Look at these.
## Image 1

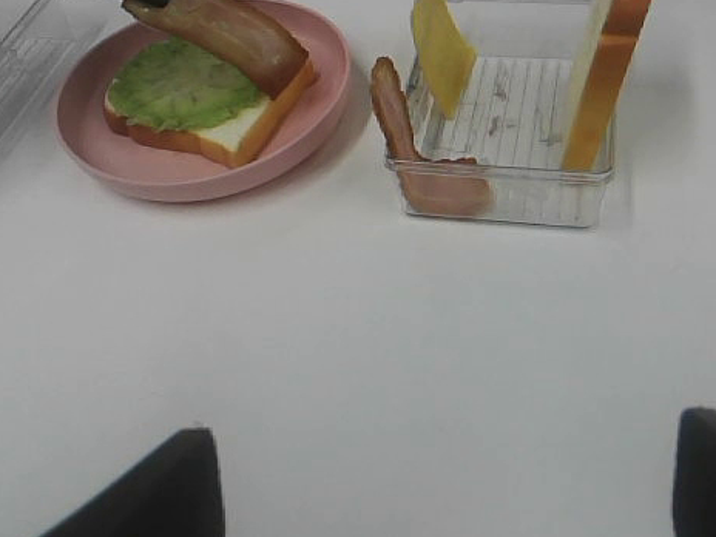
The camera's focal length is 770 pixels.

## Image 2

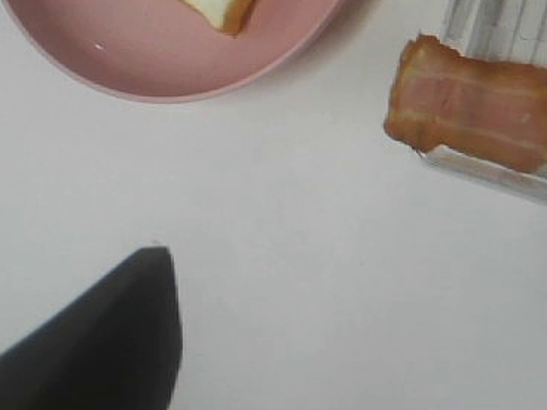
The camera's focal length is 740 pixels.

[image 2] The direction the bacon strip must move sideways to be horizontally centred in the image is left.
